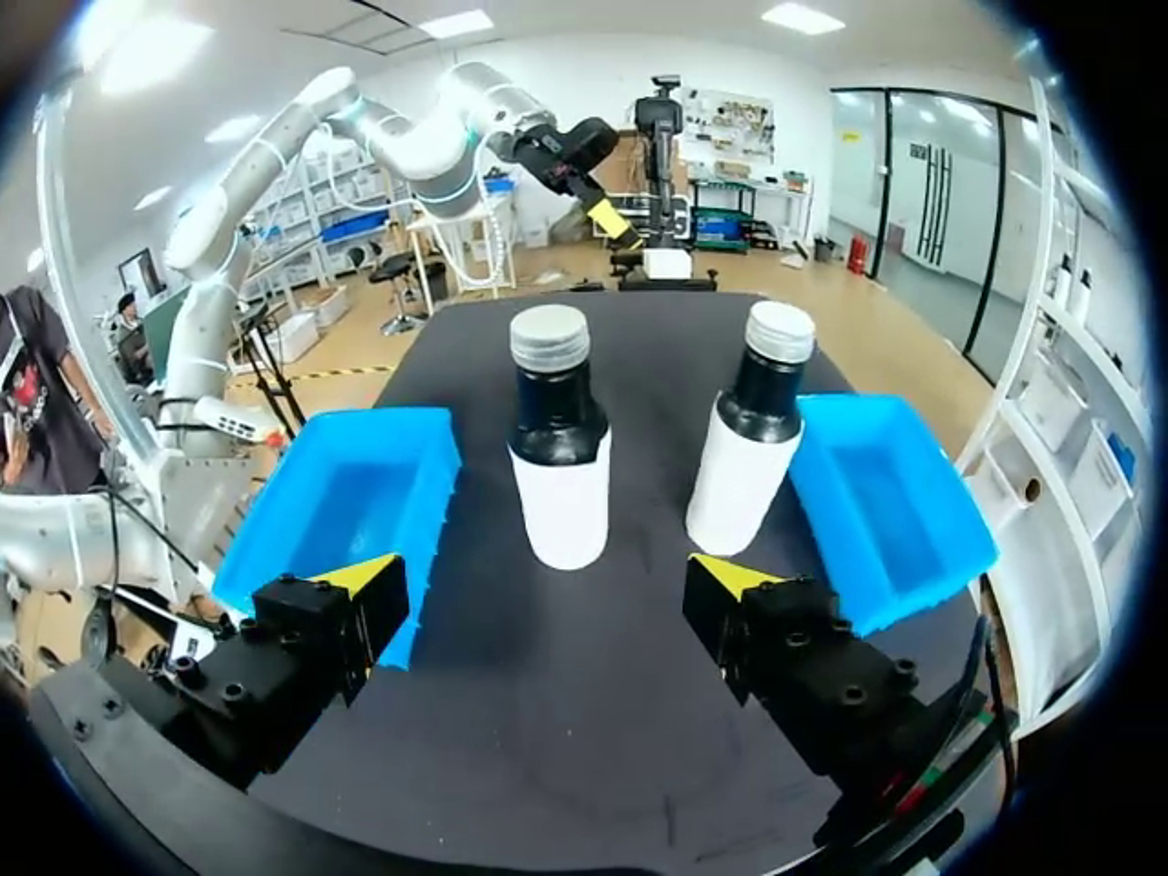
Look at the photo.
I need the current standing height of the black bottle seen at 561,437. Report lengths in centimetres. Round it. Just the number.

20

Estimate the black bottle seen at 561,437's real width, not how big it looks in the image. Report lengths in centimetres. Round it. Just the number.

6

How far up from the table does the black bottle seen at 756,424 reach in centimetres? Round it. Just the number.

20

